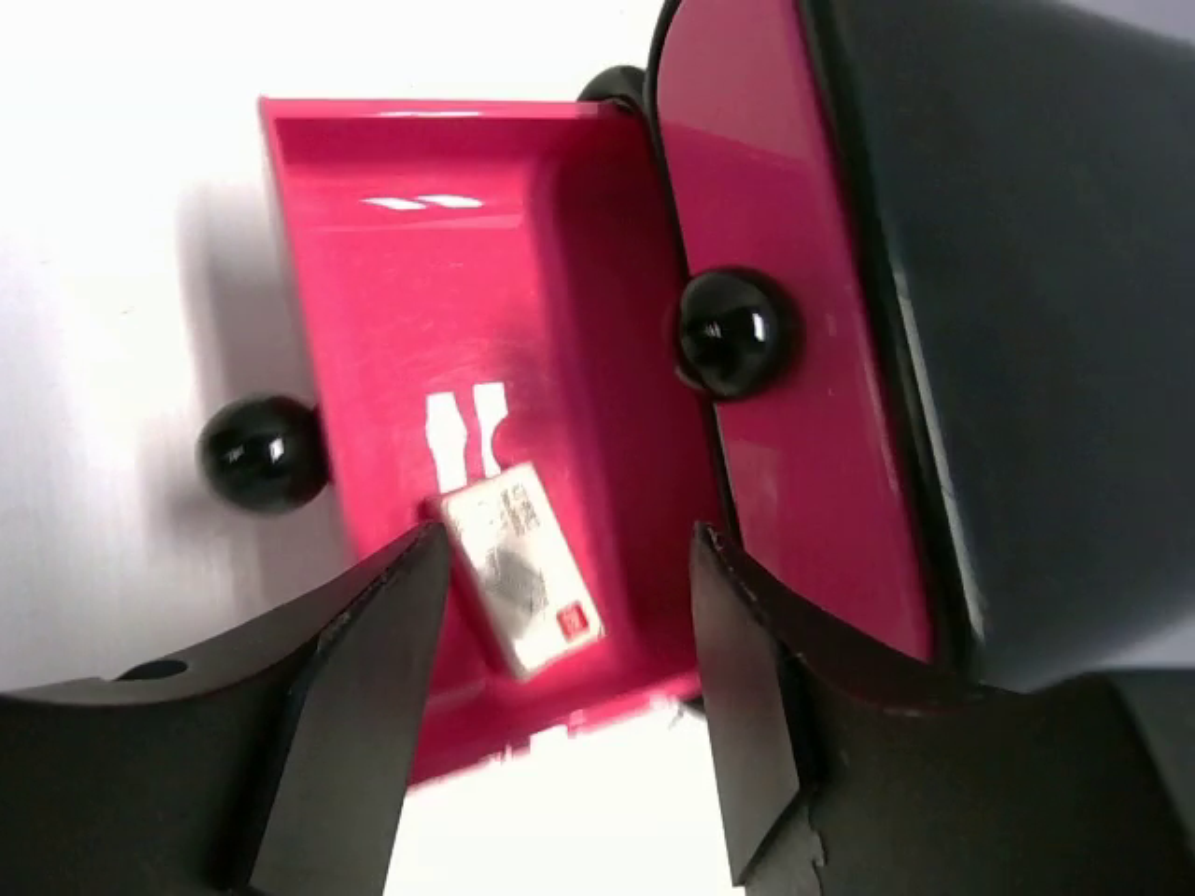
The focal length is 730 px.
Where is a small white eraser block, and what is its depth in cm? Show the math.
Position in the image: (525, 570)
Edge pixels: (482, 479), (559, 657)
Apparent span = sqrt((559 - 482)^2 + (657 - 479)^2) = 194 px
True span: about 5.3 cm
Depth = focal length * true span / apparent span = 730 * 5.3 / 194 = 19.9 cm
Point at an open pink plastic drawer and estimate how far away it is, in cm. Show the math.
Position in the image: (374, 224)
Edge pixels: (452, 104), (577, 726)
Apparent span = sqrt((577 - 452)^2 + (726 - 104)^2) = 634 px
True span: about 16.9 cm
Depth = focal length * true span / apparent span = 730 * 16.9 / 634 = 19.5 cm
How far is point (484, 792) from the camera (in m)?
0.269
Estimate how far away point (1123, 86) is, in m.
0.206
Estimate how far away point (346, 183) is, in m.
0.206
